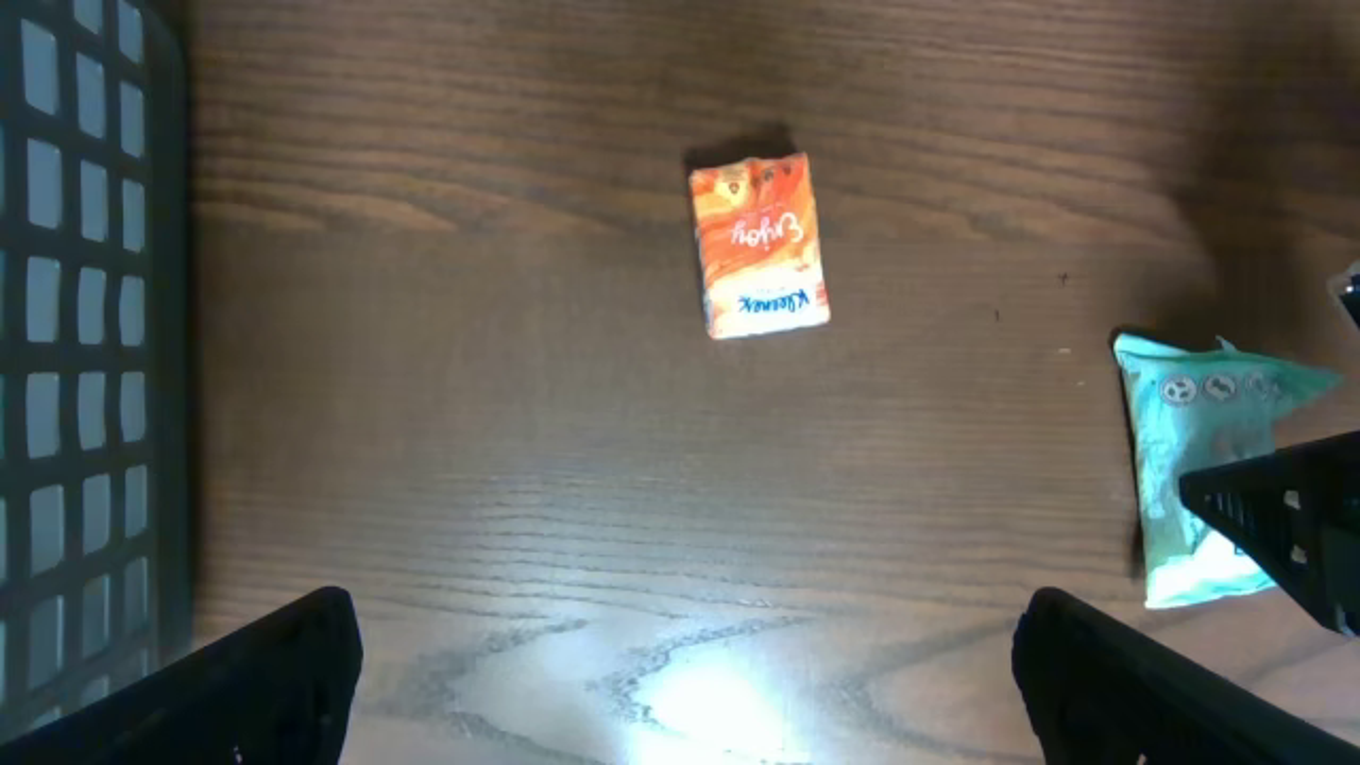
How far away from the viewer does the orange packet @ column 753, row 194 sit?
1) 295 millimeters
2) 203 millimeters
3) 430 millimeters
1
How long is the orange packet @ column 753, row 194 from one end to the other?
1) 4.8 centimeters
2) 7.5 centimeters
2
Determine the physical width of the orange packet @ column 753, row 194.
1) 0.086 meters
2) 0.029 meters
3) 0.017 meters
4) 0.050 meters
4
